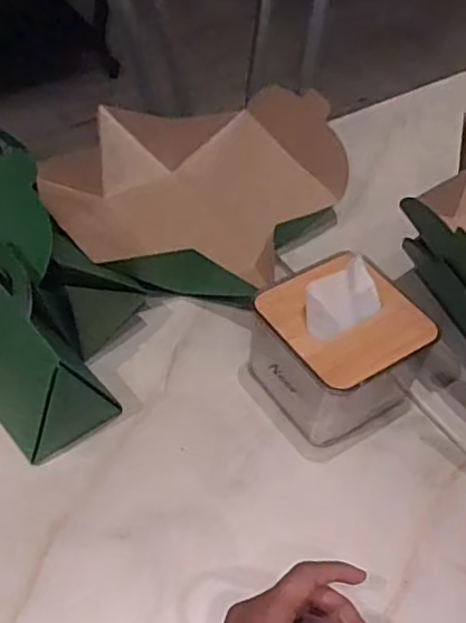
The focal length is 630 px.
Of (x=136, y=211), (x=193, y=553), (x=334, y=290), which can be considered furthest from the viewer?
(x=136, y=211)

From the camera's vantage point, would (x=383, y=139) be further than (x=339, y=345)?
Yes

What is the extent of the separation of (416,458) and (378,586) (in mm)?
118

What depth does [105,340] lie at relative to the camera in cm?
55.0

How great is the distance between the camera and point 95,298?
0.509 m

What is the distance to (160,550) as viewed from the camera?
1.419 ft

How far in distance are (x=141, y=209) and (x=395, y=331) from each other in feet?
1.063

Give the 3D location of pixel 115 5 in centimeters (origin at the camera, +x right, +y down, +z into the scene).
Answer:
(-14.9, -37.7, 88.6)

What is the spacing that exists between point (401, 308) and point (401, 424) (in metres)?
0.099

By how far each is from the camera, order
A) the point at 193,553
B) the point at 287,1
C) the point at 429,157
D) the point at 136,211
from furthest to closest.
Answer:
the point at 287,1 → the point at 429,157 → the point at 136,211 → the point at 193,553

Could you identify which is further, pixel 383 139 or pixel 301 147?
pixel 383 139

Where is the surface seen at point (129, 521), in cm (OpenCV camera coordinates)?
(-7.8, 15.7, 44.7)

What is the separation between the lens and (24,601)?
40.5cm

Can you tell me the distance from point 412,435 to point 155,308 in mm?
259

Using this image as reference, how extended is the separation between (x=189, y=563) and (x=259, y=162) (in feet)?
1.435

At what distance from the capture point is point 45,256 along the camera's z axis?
1.545 ft

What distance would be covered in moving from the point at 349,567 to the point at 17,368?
27.5 centimetres

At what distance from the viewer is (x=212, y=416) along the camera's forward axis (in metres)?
0.517

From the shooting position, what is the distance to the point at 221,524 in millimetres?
450

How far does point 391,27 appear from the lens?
268.5cm

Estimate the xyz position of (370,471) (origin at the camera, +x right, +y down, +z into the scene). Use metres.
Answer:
(0.111, 0.130, 0.491)

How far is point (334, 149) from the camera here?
0.660 m

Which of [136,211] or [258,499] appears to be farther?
[136,211]
